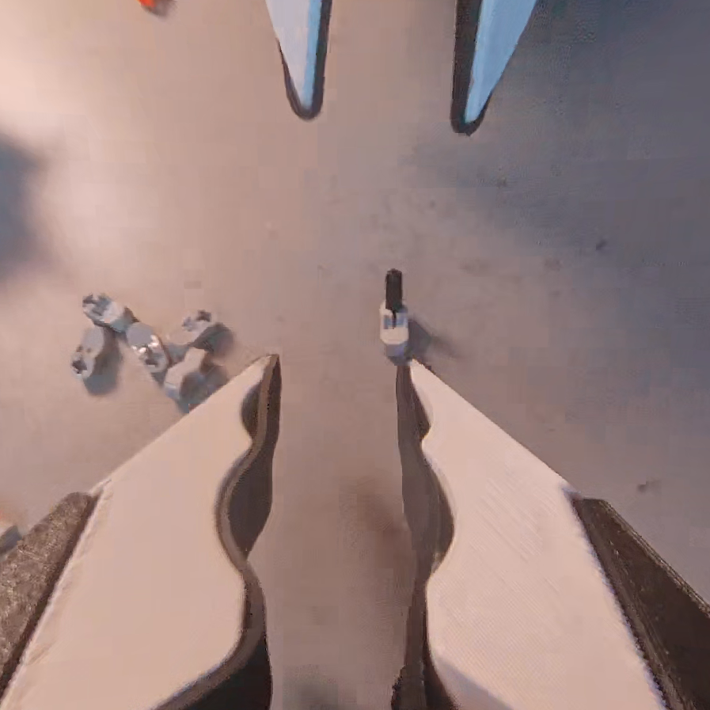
**Question:** So how far is the grey table at (699, 187) from pixel (92, 100), in cm?
**Answer:** around 19.5 centimetres

**Question:** Find the distance between pixel (215, 382) and the camera. Answer in cm.
**Answer:** around 18.0 centimetres

**Question:** camera distance: pixel (92, 100) less than pixel (541, 455)?
**Answer:** no

**Question:** How far is pixel (461, 579) from where the picture was taken, in cm?
**Answer:** around 7.9 centimetres

**Question:** Pixel (663, 29) is how far from pixel (461, 579), in cm?
**Answer:** around 21.7 centimetres

**Question:** How far from the camera would you say the grey table at (699, 187) is, in cm?
**Answer:** around 20.0 centimetres

**Question:** How long would a straight line from pixel (215, 382) to pixel (557, 373) be, in cm?
**Answer:** around 9.5 centimetres

